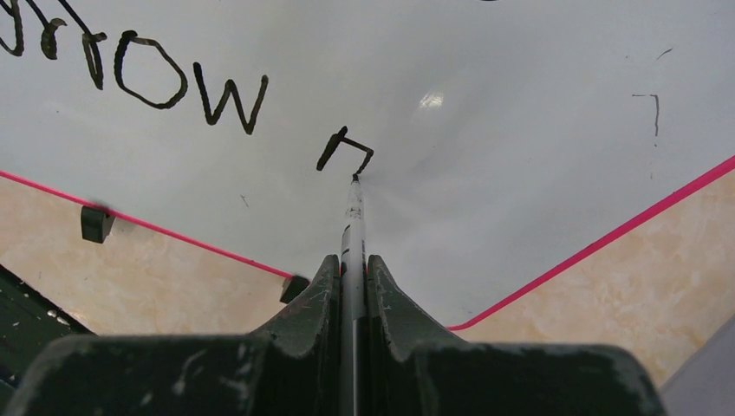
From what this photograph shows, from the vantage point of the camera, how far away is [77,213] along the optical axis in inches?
11.00

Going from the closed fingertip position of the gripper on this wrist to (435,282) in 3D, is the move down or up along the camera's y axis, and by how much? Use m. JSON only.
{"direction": "down", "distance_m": 0.027}

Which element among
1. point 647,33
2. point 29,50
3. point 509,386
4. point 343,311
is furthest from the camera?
point 29,50

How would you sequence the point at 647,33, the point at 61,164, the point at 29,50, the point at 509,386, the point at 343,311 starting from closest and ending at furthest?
the point at 509,386, the point at 343,311, the point at 647,33, the point at 29,50, the point at 61,164

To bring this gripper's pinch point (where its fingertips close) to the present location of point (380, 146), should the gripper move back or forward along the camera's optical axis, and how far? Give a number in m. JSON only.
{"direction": "forward", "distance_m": 0.024}

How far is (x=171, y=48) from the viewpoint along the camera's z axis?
0.508 feet

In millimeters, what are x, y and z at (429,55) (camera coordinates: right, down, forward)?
(22, -57, 137)

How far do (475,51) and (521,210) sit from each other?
0.286 ft

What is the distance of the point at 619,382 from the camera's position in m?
0.032

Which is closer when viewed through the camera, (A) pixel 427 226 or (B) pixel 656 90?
(B) pixel 656 90

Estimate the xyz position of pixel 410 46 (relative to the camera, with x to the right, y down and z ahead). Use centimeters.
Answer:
(1.5, -6.0, 13.6)

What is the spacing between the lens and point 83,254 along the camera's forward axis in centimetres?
28.4

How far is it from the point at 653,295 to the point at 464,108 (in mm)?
345

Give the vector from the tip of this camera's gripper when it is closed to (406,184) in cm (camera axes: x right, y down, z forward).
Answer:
(2.3, -3.4, 4.0)

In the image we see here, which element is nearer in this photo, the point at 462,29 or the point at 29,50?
the point at 462,29

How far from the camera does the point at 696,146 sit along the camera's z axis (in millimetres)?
146

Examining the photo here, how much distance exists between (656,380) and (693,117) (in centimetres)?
36.8

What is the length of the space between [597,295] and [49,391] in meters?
0.412

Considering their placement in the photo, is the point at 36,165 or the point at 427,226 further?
the point at 36,165

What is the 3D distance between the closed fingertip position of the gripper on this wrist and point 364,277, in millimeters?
38

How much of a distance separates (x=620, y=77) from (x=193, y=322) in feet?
1.053

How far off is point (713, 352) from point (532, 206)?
0.374 meters

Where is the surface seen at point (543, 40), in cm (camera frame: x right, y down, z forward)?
(5.9, -5.8, 12.6)

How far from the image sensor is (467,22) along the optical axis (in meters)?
0.126

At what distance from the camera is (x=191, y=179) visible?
0.712ft

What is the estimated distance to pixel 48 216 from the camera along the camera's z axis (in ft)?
0.908

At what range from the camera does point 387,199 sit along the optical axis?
0.201 m
